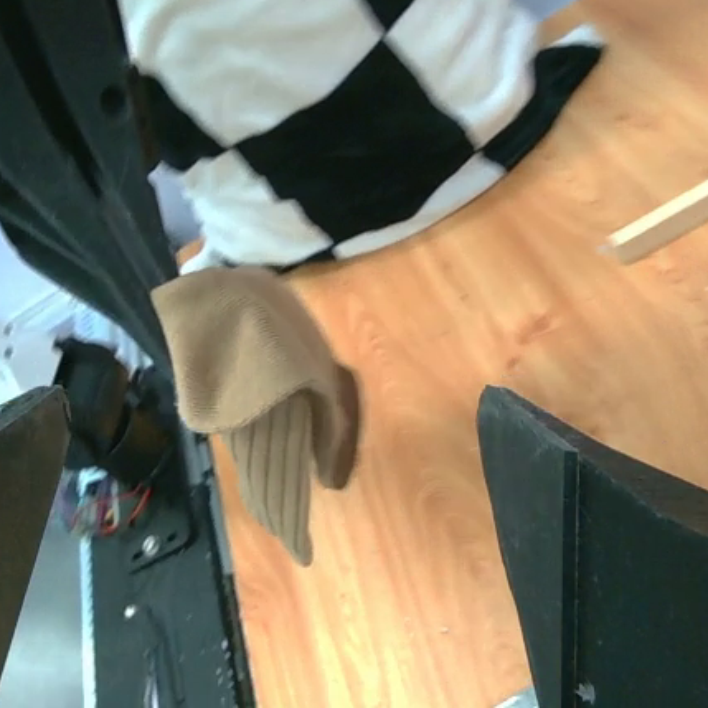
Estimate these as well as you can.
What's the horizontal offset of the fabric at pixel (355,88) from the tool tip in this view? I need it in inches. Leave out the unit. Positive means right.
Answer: 1.9
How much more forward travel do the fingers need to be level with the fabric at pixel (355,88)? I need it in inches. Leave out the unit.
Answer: 15.2
